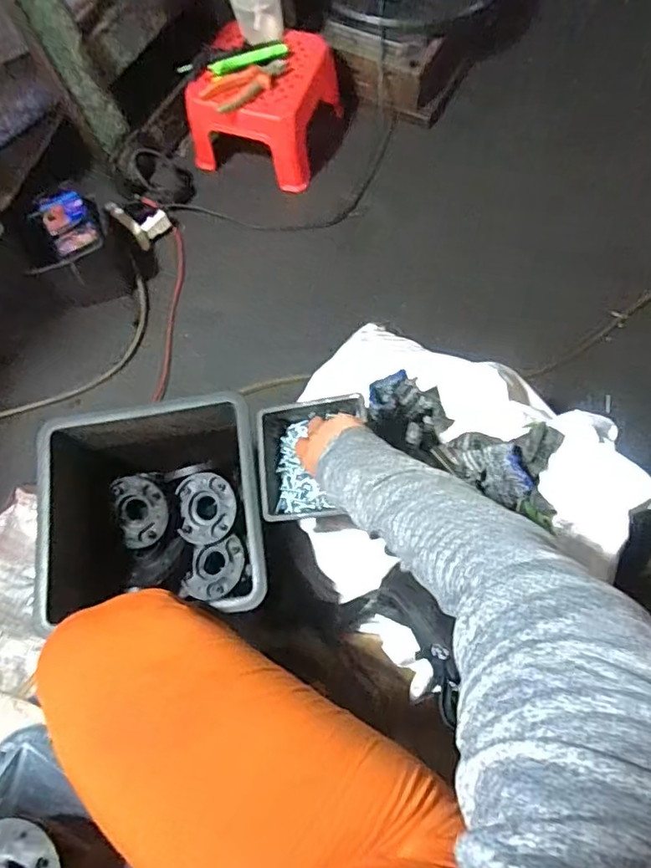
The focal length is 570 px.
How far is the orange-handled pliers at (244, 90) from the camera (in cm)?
97.0
